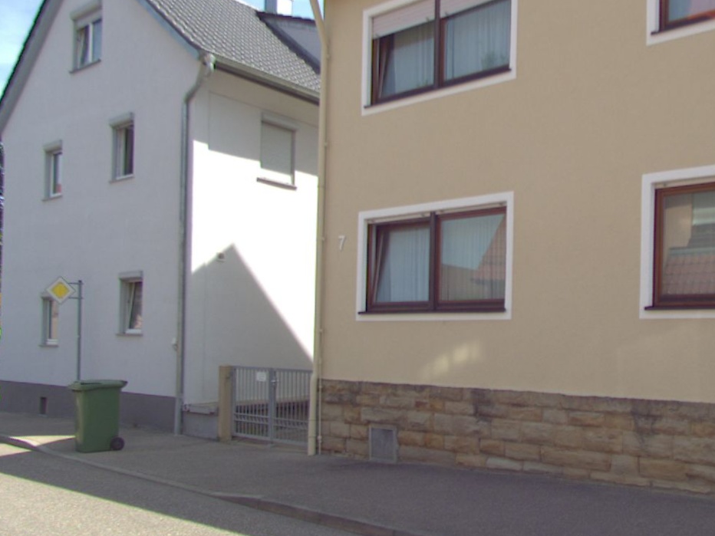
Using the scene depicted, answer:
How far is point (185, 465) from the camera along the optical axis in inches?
448

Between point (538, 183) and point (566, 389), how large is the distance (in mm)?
2335

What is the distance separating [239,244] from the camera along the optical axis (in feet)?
49.1

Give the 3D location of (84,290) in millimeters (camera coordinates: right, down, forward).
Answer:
(-5506, 488, 16807)

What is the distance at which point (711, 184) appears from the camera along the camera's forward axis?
23.8 feet

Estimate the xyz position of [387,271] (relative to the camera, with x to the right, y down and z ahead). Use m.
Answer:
(0.45, 0.04, 11.00)

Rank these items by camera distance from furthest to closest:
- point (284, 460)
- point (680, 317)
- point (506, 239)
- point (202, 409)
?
point (202, 409)
point (284, 460)
point (506, 239)
point (680, 317)

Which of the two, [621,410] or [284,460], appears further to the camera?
[284,460]

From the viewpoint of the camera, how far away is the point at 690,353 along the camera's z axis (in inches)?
282

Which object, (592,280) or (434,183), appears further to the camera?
(434,183)

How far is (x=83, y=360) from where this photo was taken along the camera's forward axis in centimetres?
1664

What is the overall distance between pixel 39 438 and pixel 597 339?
436 inches

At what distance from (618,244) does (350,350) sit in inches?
170

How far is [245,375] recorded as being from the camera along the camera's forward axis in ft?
42.2

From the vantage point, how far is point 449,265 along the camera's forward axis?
1010 cm

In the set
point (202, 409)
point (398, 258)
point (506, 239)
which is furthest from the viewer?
point (202, 409)

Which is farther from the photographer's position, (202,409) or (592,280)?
(202,409)

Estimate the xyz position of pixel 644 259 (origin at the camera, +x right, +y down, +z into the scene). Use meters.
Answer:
(2.97, -0.10, 7.63)

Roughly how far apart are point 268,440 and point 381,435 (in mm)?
4134

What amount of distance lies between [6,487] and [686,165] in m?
8.60

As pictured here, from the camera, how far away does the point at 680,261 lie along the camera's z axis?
7.81m

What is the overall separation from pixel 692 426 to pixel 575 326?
67.2 inches

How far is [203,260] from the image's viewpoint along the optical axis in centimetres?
1436
